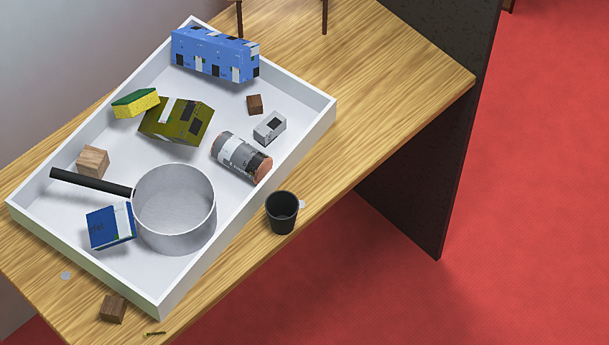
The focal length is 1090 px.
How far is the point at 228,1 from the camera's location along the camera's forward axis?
279.9 centimetres

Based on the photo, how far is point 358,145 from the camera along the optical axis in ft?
7.727

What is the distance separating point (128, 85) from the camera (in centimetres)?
235.6

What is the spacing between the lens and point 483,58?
239.2 centimetres

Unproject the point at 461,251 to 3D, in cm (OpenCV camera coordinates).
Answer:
(46.7, 23.4, 322.7)

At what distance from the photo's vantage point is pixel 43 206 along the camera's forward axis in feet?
7.430

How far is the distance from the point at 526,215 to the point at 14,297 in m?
1.519

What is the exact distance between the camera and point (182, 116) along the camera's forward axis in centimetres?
223.6

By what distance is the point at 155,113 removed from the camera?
2.311m

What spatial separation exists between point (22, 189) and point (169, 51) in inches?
18.29

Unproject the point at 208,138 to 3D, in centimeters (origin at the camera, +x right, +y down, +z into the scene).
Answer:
(-20.8, -7.4, 235.9)

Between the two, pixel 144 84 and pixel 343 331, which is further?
pixel 343 331

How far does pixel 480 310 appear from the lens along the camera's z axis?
312.6cm

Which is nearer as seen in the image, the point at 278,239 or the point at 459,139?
the point at 278,239

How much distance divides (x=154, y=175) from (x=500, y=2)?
795 millimetres

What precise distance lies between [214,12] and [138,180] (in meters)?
0.739

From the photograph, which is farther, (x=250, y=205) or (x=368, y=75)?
(x=368, y=75)

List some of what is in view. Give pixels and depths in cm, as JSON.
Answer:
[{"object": "cube", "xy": [254, 104], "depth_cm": 236.8}, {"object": "block", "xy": [93, 162], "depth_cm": 226.5}]
